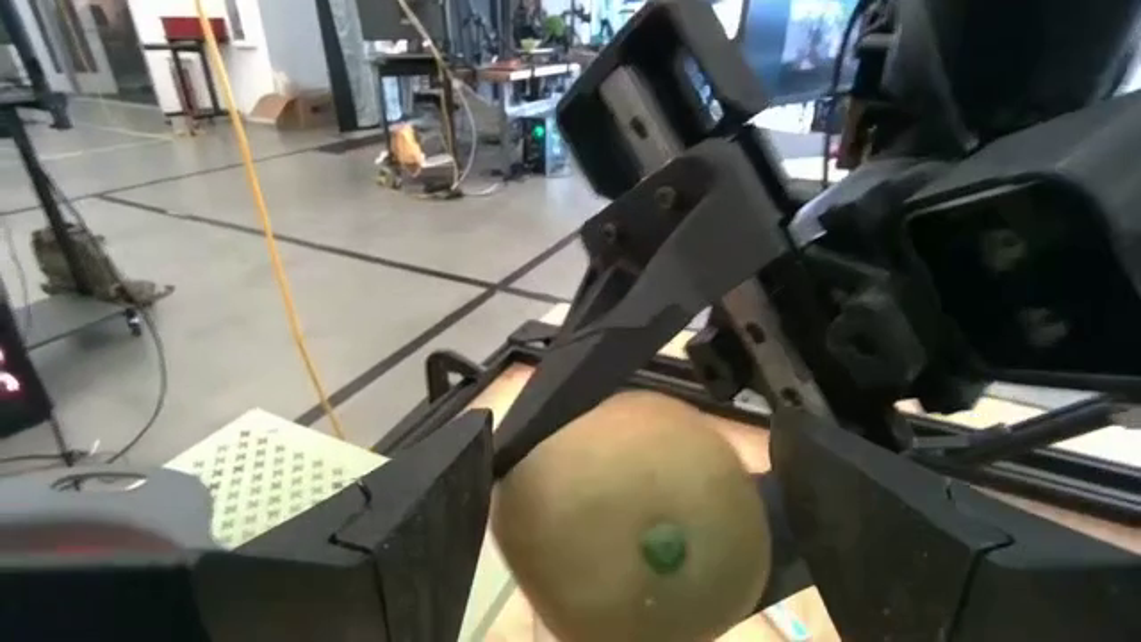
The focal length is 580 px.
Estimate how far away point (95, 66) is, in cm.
581.6
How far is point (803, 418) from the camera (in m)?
0.099
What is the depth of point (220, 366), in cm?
231.5
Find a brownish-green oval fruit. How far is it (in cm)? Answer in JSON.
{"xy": [632, 534], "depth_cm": 10.1}
